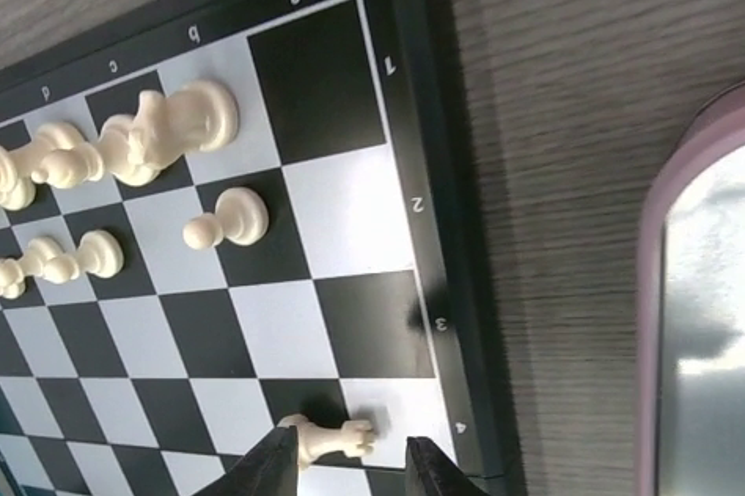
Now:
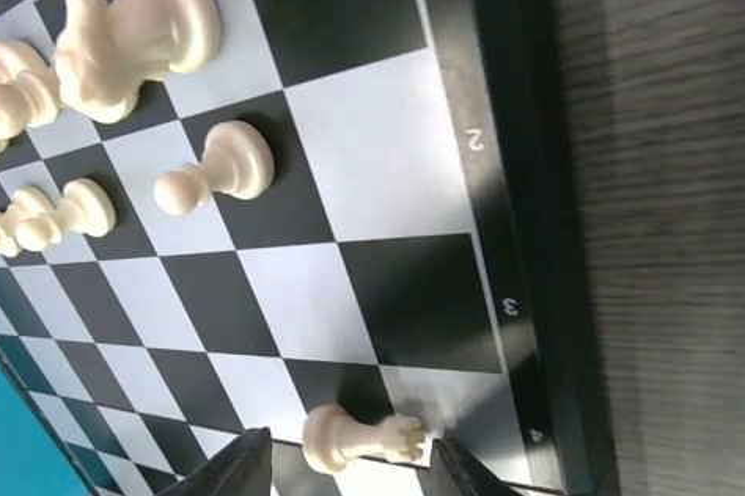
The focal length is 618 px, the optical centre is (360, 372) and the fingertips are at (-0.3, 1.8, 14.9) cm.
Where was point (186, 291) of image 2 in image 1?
[178, 324]
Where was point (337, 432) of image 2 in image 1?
[303, 434]
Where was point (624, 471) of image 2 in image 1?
[528, 464]
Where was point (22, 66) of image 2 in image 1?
[68, 140]
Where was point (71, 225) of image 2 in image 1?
[87, 266]
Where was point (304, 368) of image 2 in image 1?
[275, 385]
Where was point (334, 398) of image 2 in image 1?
[298, 410]
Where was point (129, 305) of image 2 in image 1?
[121, 339]
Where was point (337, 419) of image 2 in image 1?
[303, 425]
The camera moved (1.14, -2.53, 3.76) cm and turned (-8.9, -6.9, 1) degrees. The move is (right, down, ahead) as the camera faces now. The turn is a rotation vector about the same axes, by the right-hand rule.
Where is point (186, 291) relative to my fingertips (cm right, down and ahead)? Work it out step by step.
In image 1: (178, 324)
Lens distortion: small
Corrected for the turn = (178, 324) rotated by (8.9, 6.9, -1) degrees = (252, 231)
Shift in x = 252 - 186 = 66 px
Pixels from centre = 252 - 360 = -108 px
Depth = (focal length × move right - pixels from centre × move ahead) / shift = (618 × 1.14 - (-108) × 3.76) / 66 = (704.52 - (-406.08)) / 66 = 1110.6 / 66 = 16.8 cm
Right of the camera = (x - centre x) × depth / focal length = (186 - 360) × 16.8 / 618 = -4.7 cm
Down from the camera = (y - centre y) × depth / focal length = (291 - 372) × 16.8 / 618 = -2.2 cm
From the fingertips = (right, down, depth) - fingertips = (-4.7, -2.2, 16.8) - (-0.3, 1.8, 14.9) = (-4.4, -4.0, 1.9) cm
Would the fingertips close on that exact spot? no
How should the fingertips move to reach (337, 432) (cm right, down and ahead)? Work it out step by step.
In image 1: (303, 434)
Lens distortion: small
Corrected for the turn = (303, 434) rotated by (8.9, 6.9, -1) degrees = (378, 338)
Shift in y = 338 - 432 = -94 px
Pixels from centre = 338 - 372 = -34 px
Depth = (focal length × move down - pixels from centre × move ahead) / shift = (618 × (-2.53) - (-34) × 3.76) / (-94) = (-1563.54 - (-127.84)) / (-94) = -1435.7 / (-94) = 15.3 cm
Right of the camera = (x - centre x) × depth / focal length = (337 - 360) × 15.3 / 618 = -0.6 cm
Down from the camera = (y - centre y) × depth / focal length = (432 - 372) × 15.3 / 618 = 1.5 cm
From the fingertips = (right, down, depth) - fingertips = (-0.6, 1.5, 15.3) - (-0.3, 1.8, 14.9) = (-0.3, -0.3, 0.4) cm
Would the fingertips close on that exact spot? yes
